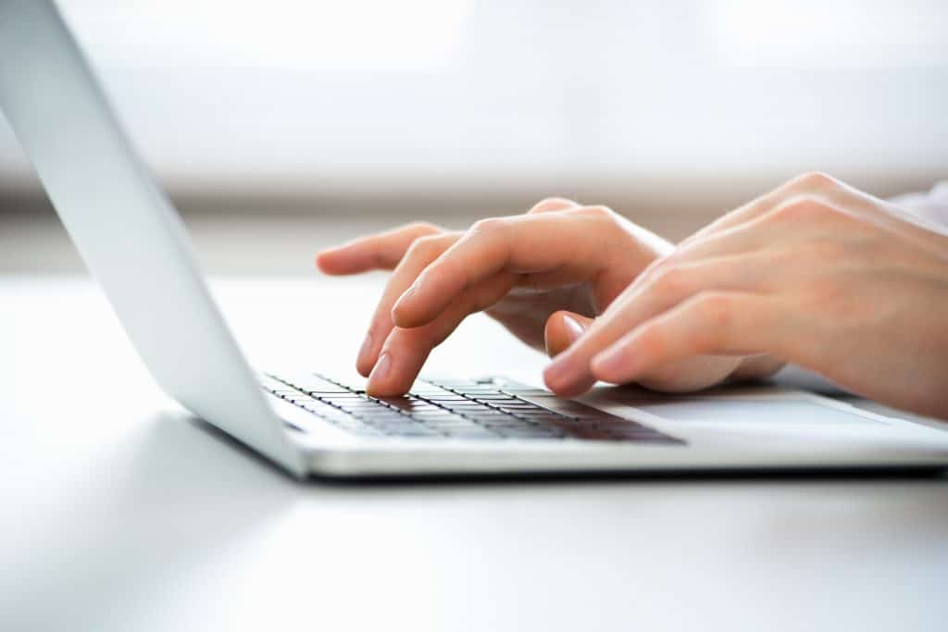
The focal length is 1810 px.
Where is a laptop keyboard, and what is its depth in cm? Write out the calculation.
Position in the image: (457, 410)
Edge pixels: (264, 388), (681, 441)
Size in pixels = √((681 - 264)² + (441 - 388)²) = 420 px
Actual size ≈ 11.4 cm
Depth = focal length × actual size / size in pixels = 1810 × 11.4 / 420 = 49.1 cm
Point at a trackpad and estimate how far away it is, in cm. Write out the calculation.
Position in the image: (754, 411)
Edge pixels: (636, 407), (880, 423)
Size in pixels = √((880 - 636)² + (423 - 407)²) = 245 px
Actual size ≈ 7.1 cm
Depth = focal length × actual size / size in pixels = 1810 × 7.1 / 245 = 52.5 cm
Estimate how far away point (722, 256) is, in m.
0.501
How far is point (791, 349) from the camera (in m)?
0.477
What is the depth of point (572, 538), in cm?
39.5
